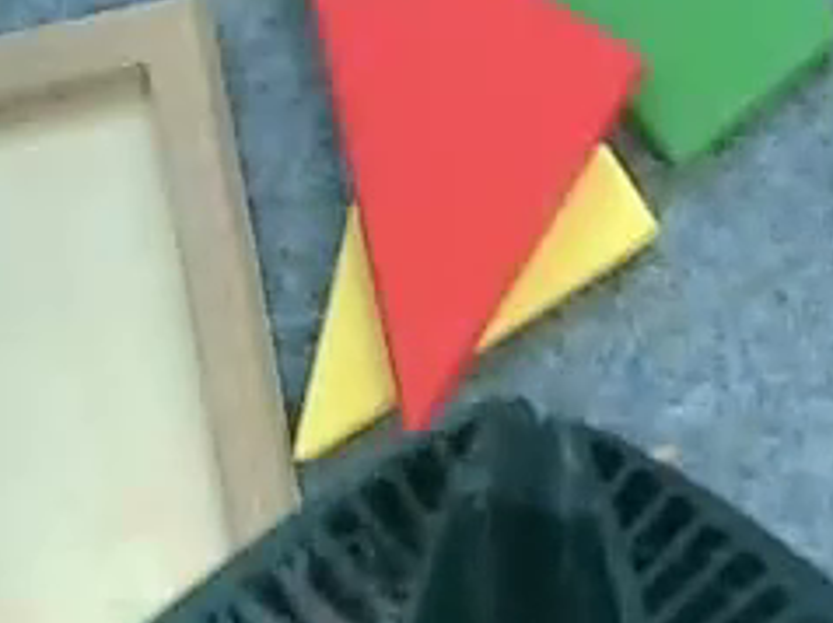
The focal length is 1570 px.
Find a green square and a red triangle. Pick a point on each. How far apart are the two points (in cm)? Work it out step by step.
Green square: at (726, 19), depth: about 25.0 cm
Red triangle: at (477, 96), depth: about 24.3 cm
Gap across the image: about 4.1 cm
Depth gap = 25.0 - 24.3 = 0.7 cm
Total distance = sqrt(gap across the image^2 + depth gap^2) = sqrt(4.1^2 + 0.7^2) = 4.2 cm
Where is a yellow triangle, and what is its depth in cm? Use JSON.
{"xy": [603, 229], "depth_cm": 24.6}
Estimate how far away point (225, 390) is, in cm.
24.9
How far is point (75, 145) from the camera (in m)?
0.263
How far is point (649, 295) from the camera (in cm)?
25.3
